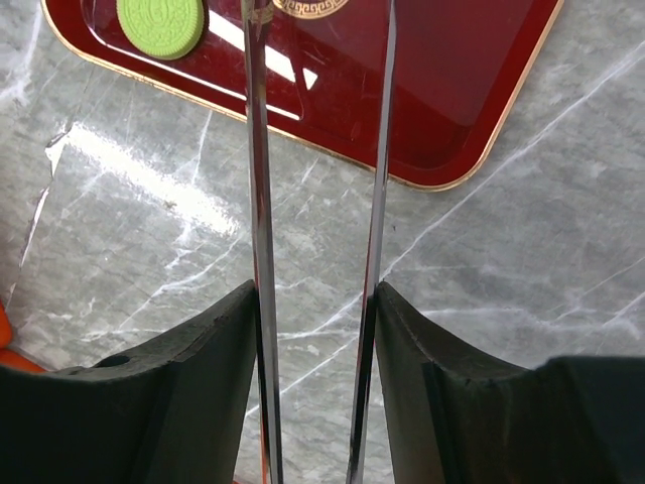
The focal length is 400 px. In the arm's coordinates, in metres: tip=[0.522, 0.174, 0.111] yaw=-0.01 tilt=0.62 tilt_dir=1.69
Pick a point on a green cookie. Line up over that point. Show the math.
Green cookie: pixel (164, 29)
Going straight down, the gripper lands at: (336, 231)
Error right in the image ≈ -0.089 m
Error up in the image ≈ 0.109 m
Image right, in the arm's axes = (cos(yaw), sin(yaw)) = (cos(-0.01), sin(-0.01)) = (1.000, -0.010)
Image up, in the arm's axes = (-sin(yaw), cos(yaw)) = (0.010, 1.000)
Move = error right × image right + error up × image up = -0.089 × (1.000, -0.010) + 0.109 × (0.010, 1.000) = (-0.088, 0.110) m
Goal = tip + move = (0.522, 0.174) + (-0.088, 0.110) = (0.434, 0.284) m
Length of the move = √((-0.088)² + 0.110²) = 0.141 m
Lined up to begin with (within 0.02 m)? 0.141 ≥ 0.02, so no
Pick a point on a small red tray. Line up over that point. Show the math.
Small red tray: pixel (467, 52)
Going straight down, the gripper lands at: (336, 231)
Error right in the image ≈ 0.067 m
Error up in the image ≈ 0.097 m
Image right, in the arm's axes = (cos(yaw), sin(yaw)) = (cos(-0.01), sin(-0.01)) = (1.000, -0.010)
Image up, in the arm's axes = (-sin(yaw), cos(yaw)) = (0.010, 1.000)
Move = error right × image right + error up × image up = 0.067 × (1.000, -0.010) + 0.097 × (0.010, 1.000) = (0.068, 0.096) m
Goal = tip + move = (0.522, 0.174) + (0.068, 0.096) = (0.590, 0.270) m
Length of the move = √(0.068² + 0.096²) = 0.118 m
Lined up to begin with (within 0.02 m)? 0.118 ≥ 0.02, so no
